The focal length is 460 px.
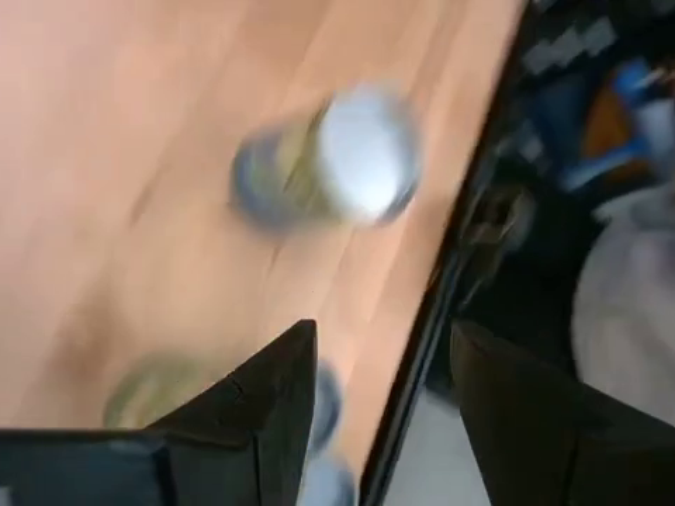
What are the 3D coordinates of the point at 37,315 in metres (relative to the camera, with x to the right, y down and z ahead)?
(-0.143, 0.030, 0.216)

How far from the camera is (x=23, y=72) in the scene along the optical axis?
0.704ft

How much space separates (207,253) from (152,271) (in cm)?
3.3

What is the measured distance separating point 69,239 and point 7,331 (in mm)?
50

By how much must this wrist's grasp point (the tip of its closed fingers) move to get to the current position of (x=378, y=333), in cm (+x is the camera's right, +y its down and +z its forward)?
(2.2, 4.4, 25.0)

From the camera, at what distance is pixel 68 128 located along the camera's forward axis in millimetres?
226

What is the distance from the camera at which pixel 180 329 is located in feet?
0.853

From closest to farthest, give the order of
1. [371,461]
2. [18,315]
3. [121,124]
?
[18,315] < [121,124] < [371,461]

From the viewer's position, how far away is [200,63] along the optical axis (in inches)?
10.61

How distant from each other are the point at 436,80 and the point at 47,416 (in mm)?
378

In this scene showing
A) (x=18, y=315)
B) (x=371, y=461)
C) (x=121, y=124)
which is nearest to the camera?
(x=18, y=315)

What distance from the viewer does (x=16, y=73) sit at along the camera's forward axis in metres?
0.213

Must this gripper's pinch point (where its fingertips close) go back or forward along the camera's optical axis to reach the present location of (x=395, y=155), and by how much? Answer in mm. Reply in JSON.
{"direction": "forward", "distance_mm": 122}

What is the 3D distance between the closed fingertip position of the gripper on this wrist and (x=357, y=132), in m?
0.131

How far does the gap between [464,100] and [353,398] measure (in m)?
0.292

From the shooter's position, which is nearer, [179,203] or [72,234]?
[72,234]

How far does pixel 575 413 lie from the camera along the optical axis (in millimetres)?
62

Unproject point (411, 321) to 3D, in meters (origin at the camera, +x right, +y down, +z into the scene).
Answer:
(0.062, 0.058, 0.384)

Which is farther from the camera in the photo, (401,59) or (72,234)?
(401,59)

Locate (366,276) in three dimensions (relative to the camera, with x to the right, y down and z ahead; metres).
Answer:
(0.022, 0.018, 0.351)

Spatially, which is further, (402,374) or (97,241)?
(402,374)

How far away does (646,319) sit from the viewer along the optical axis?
1.783 ft

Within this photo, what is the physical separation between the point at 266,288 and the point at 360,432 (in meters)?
0.140

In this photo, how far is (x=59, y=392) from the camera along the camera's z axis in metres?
0.221

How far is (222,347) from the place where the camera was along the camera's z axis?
0.276 m

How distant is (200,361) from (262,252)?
0.077m

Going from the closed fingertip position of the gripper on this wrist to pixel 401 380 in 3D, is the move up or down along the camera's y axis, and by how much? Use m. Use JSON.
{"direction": "down", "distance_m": 0.085}
